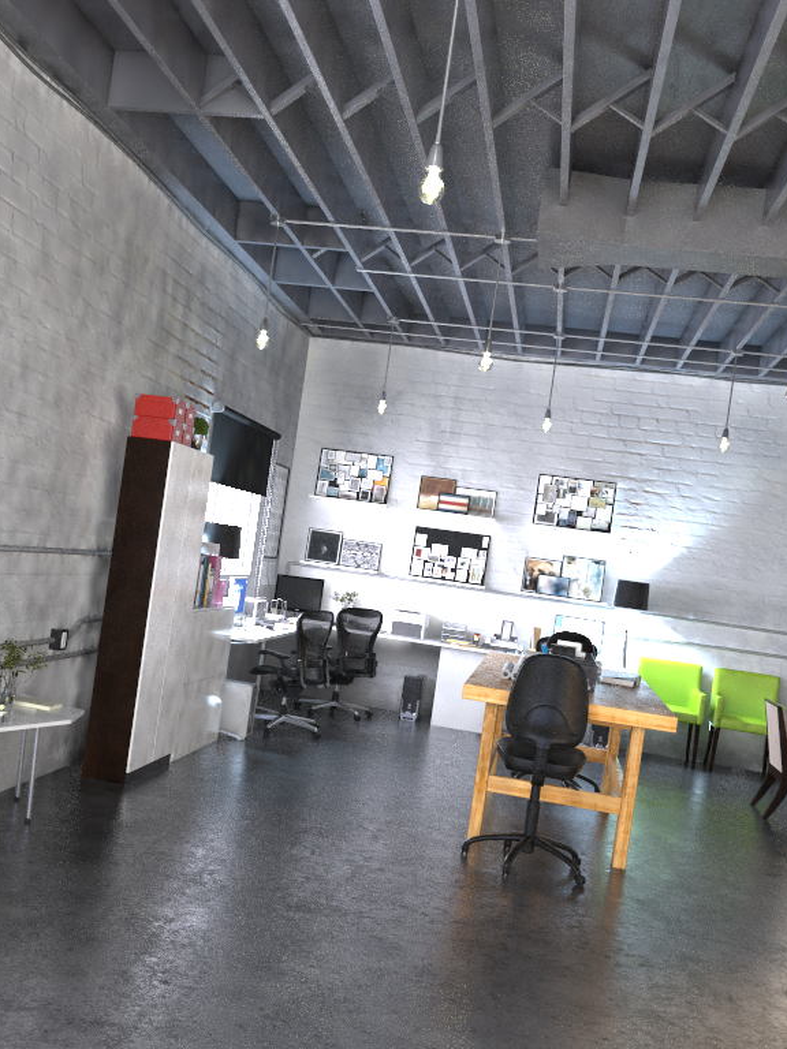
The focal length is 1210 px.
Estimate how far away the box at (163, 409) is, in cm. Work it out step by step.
Edges: (134, 404), (185, 411)
Real size ≈ 30.4 cm
Size in the image = √((185 - 134)² + (411 - 404)²) = 51 px
Depth = focal length × real size / size in the image = 1210 × 30.4 / 51 = 721.3 cm
